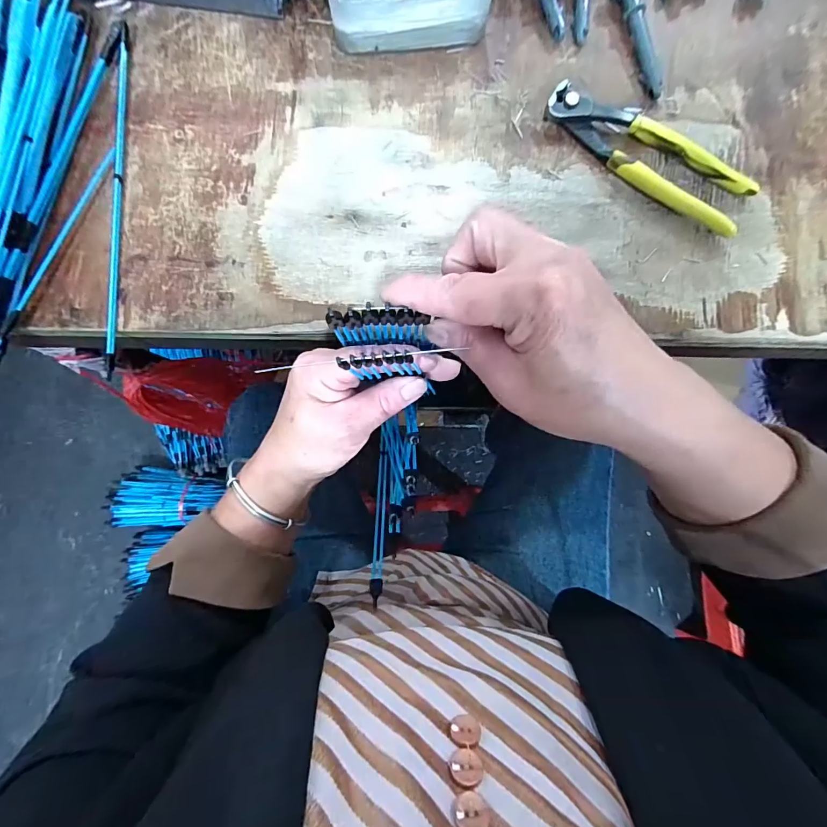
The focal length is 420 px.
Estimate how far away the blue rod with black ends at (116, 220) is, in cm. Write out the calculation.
Opposite edges: (126, 23), (109, 376)
Physical size parallel to the image plane ~ 25.1 cm
Size in the image = sqrt((126 - 109)**2 + (376 - 23)**2) = 353 px
Distance from the camera = focal length * physical size / size in the image = 420 * 25.1 / 353 = 29.9 cm
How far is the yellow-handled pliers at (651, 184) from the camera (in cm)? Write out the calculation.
Opposite edges: (556, 84), (754, 195)
Physical size parallel to the image plane ~ 16.5 cm
Size in the image = sqrt((754 - 556)**2 + (195 - 84)**2) = 227 px
Distance from the camera = focal length * physical size / size in the image = 420 * 16.5 / 227 = 30.5 cm
